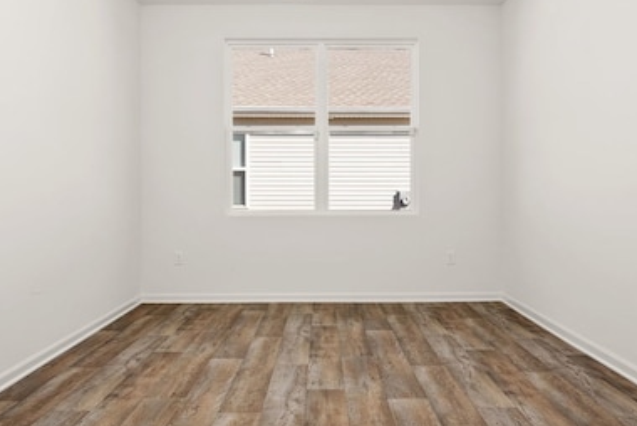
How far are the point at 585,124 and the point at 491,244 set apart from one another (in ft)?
6.17

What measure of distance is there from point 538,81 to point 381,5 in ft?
5.53

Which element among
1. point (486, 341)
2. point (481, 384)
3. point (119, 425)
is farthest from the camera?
point (486, 341)

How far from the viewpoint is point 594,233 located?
127 inches

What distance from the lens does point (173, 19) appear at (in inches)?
191

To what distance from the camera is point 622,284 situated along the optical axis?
2917mm

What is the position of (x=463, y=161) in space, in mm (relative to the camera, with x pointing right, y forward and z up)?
(1383, 4941, 494)

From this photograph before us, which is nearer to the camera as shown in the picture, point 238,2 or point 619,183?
point 619,183

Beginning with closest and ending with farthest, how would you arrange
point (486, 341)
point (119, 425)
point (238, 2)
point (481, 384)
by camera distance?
point (119, 425) < point (481, 384) < point (486, 341) < point (238, 2)

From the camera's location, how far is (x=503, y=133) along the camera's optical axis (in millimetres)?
4847

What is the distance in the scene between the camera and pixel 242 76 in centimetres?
499

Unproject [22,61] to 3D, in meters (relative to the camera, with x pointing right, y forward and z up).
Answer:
(-1.67, 2.91, 0.86)

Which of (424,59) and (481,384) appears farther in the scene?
(424,59)

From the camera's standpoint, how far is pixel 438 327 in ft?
13.1

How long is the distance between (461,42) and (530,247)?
79.9 inches

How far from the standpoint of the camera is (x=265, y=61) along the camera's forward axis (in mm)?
5001

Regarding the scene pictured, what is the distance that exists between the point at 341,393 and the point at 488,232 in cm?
285

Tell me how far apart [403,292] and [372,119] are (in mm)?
1683

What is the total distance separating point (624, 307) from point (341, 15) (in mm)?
3427

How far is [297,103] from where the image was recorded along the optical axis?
5046mm

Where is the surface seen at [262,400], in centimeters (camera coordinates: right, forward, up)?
(-27, 258, -90)

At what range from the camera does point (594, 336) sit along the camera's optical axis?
3.24 meters

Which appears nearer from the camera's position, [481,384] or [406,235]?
[481,384]
